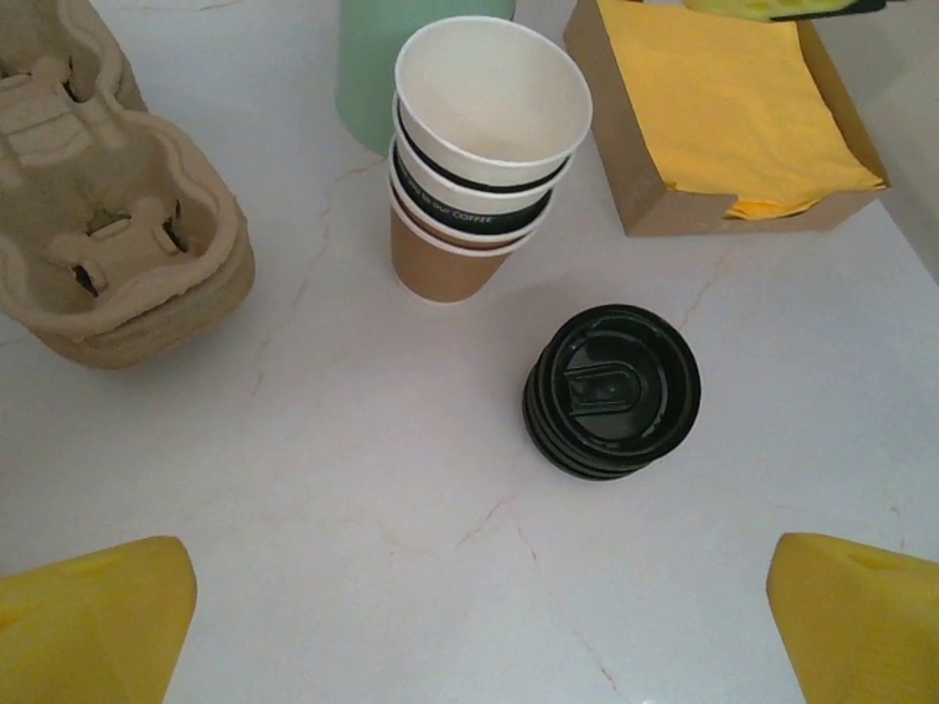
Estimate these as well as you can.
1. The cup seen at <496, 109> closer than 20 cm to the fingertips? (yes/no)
no
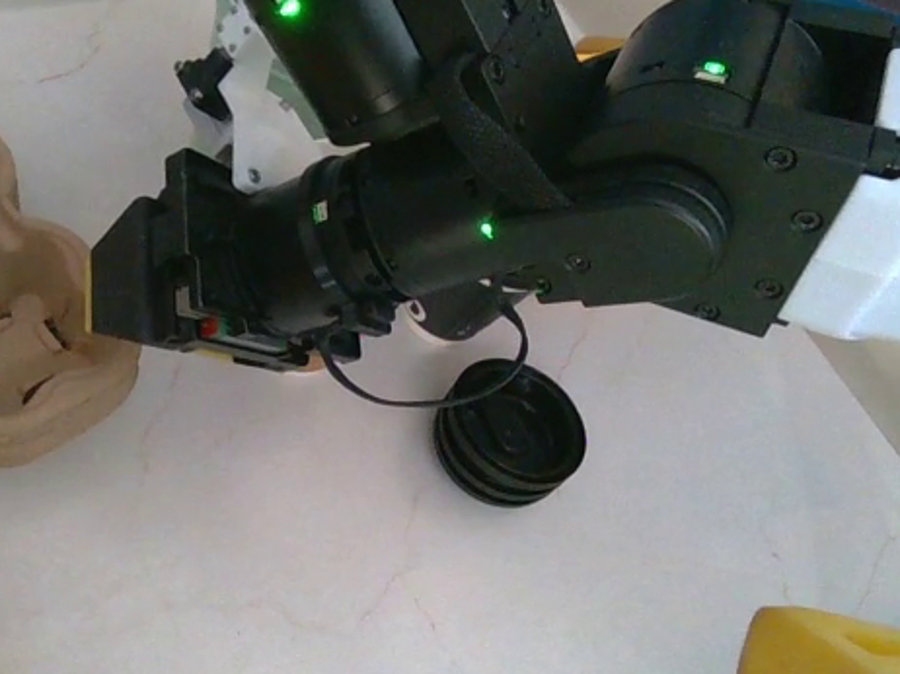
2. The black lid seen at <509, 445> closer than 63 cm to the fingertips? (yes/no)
yes
